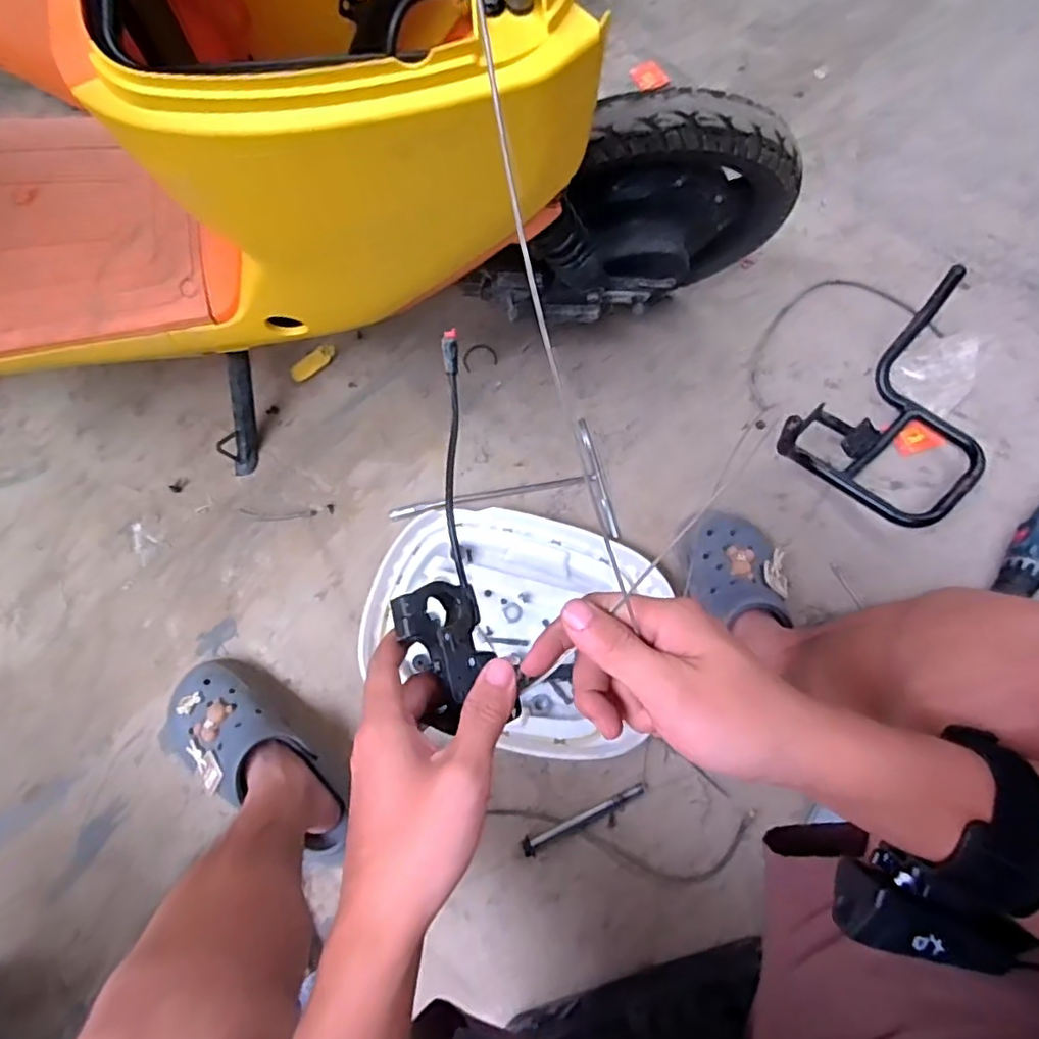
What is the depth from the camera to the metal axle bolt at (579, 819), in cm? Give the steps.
Edges: (522, 850), (646, 788)
True size across the view ≈ 15.0 cm
Apparent size = √((646 − 522)² + (850 − 788)²) = 139 px
Focal length ≈ 640 px
Distance from the camera = focal length × true size ÷ apparent size = 640 × 15.0 ÷ 139 = 69.1 cm
